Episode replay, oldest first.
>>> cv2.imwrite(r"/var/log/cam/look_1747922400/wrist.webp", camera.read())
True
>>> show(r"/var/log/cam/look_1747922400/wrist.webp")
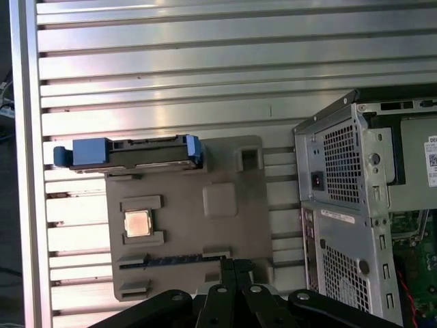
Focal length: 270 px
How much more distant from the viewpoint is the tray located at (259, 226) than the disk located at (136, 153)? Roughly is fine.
15 cm
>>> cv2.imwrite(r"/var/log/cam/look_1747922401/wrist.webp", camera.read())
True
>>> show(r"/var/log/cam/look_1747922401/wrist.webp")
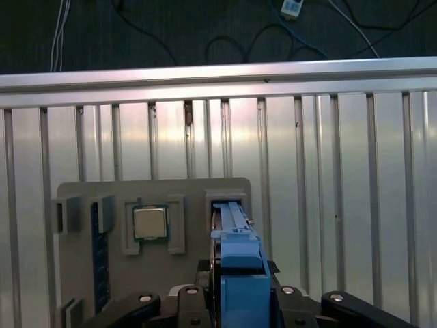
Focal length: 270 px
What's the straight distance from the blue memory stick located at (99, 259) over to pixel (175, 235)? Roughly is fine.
8 cm
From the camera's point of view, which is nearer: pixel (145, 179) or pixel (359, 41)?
Pixel (145, 179)
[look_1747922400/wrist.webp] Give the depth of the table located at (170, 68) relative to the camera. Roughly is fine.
38 cm
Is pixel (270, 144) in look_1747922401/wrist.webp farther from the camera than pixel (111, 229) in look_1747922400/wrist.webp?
No
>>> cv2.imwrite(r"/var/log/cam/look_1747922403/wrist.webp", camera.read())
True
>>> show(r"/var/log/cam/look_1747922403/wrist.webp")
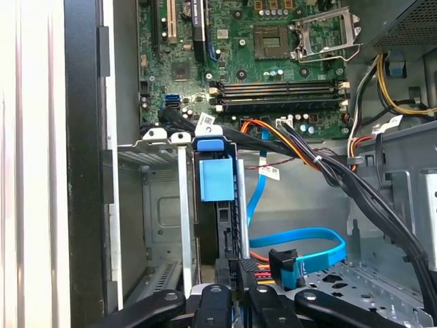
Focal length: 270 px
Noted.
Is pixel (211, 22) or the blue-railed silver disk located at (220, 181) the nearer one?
The blue-railed silver disk located at (220, 181)
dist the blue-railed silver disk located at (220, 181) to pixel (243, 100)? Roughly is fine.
17 cm
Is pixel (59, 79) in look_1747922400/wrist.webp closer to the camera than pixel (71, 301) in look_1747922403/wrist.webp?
No
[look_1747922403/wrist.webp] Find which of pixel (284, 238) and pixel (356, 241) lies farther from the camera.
Pixel (356, 241)
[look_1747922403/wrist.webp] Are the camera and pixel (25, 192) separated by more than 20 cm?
Yes
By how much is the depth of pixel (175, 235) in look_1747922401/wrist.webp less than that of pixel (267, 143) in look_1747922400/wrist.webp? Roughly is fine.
10 cm
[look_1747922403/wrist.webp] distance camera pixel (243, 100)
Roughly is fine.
31 cm
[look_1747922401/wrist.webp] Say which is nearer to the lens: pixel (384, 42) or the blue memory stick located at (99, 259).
The blue memory stick located at (99, 259)
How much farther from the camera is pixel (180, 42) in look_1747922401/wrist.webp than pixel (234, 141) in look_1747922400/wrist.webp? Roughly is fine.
76 cm
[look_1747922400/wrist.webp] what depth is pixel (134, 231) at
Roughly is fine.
35 cm
